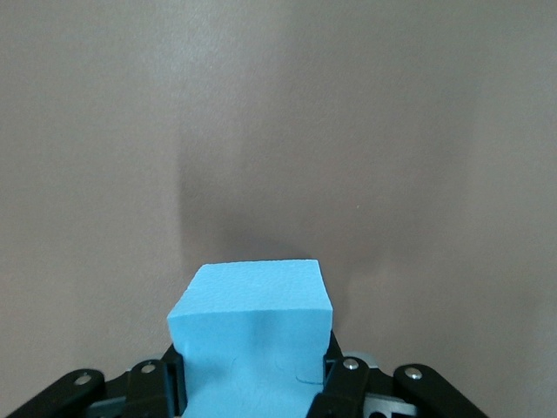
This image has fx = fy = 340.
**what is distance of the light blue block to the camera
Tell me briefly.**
In this image, the depth of the light blue block is roughly 12.2 cm.

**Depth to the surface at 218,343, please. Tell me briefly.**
The surface at 218,343 has a depth from the camera of 12.2 cm.

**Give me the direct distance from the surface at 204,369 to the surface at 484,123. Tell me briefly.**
Between the surface at 204,369 and the surface at 484,123, the distance is 17.3 cm.

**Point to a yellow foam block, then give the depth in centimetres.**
I can't spot any yellow foam block.

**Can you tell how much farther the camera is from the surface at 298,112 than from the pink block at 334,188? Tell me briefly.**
This photo doesn't show any pink block.

